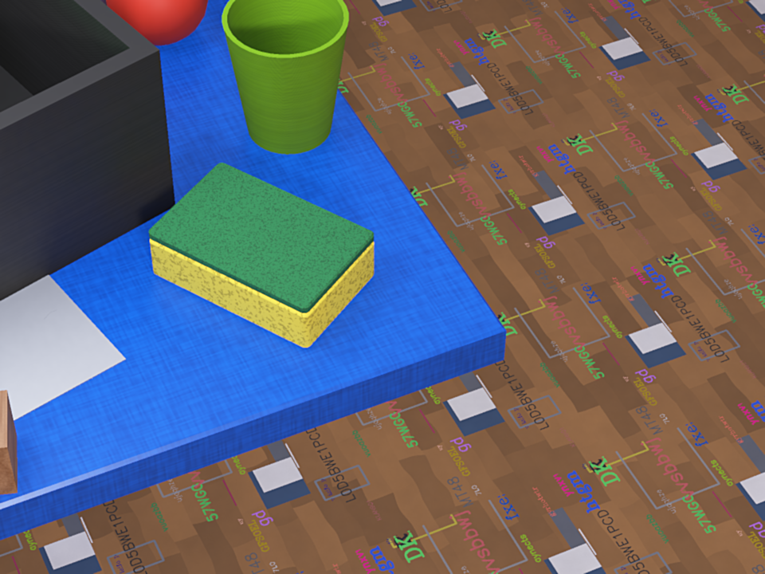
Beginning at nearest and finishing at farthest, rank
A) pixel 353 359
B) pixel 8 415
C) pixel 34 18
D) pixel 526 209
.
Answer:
pixel 8 415, pixel 353 359, pixel 34 18, pixel 526 209

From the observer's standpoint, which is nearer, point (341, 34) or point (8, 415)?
point (8, 415)

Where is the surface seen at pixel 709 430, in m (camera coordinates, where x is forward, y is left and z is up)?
(1.784, -0.317, -0.140)

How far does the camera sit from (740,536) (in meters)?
1.698

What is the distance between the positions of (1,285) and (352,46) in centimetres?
119.1

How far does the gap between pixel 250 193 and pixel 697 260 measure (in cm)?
97.3

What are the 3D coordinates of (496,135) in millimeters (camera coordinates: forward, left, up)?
(2075, -129, 170)

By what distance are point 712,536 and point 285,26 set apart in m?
0.777

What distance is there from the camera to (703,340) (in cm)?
186.5

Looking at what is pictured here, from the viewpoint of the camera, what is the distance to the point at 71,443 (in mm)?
978

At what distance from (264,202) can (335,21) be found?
0.130m

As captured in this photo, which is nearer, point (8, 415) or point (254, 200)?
point (8, 415)

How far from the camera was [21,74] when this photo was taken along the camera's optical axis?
1.166m

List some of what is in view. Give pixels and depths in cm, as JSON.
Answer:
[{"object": "sponge", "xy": [263, 253], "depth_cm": 102.7}]

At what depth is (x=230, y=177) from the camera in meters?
1.069

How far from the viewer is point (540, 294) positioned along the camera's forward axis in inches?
75.07

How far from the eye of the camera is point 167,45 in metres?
1.207

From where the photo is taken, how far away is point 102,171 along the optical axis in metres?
1.042
